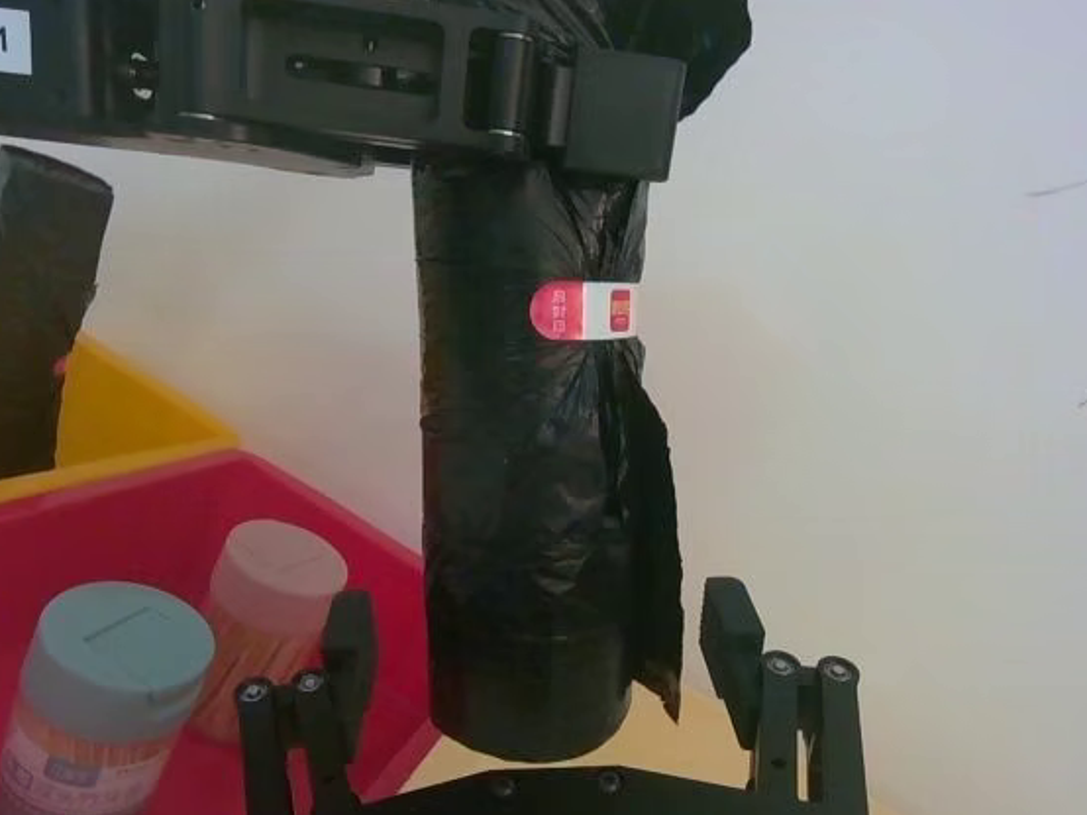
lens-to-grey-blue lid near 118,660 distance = 0.22 m
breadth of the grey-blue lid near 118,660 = 0.05 m
